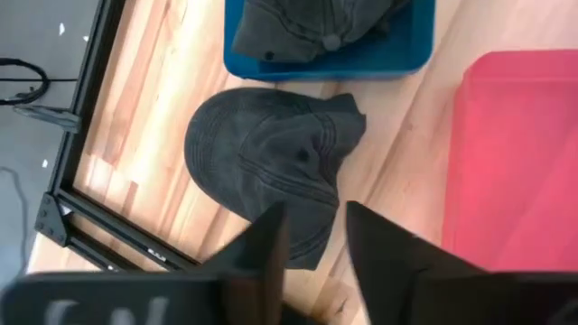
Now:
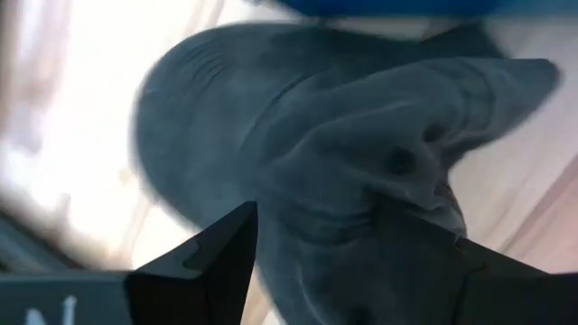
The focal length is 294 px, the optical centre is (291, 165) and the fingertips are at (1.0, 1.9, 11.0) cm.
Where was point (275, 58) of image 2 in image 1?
[255, 105]
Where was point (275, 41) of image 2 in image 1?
[255, 97]
